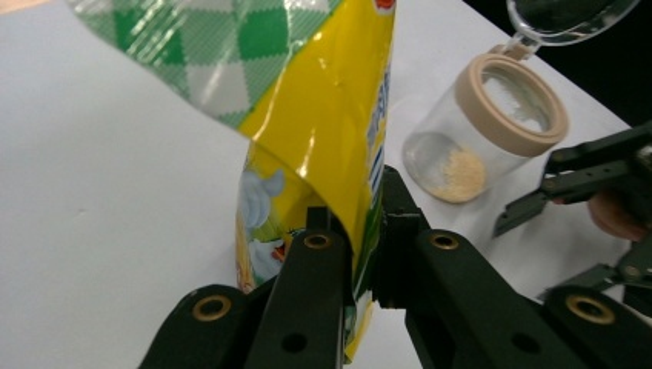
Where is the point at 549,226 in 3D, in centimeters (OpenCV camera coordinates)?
(20.5, 3.9, 30.4)

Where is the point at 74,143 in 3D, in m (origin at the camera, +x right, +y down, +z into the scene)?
(-0.159, -0.026, 0.209)

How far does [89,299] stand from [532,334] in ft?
0.66

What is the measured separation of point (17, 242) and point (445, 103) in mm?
272

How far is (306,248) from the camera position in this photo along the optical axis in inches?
2.86

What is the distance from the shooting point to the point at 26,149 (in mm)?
199

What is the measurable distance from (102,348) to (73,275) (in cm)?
4.2

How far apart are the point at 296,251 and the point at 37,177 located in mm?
203

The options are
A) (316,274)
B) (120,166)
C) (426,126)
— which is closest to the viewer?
(316,274)

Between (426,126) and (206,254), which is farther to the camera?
(426,126)

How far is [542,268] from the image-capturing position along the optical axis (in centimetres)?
27.9

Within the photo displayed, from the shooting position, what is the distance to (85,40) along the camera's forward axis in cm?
24.8

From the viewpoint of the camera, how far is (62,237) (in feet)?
0.60

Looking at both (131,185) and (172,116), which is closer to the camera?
(131,185)

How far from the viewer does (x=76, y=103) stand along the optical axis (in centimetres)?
22.2

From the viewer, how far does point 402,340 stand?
0.701ft

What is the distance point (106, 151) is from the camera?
0.699ft
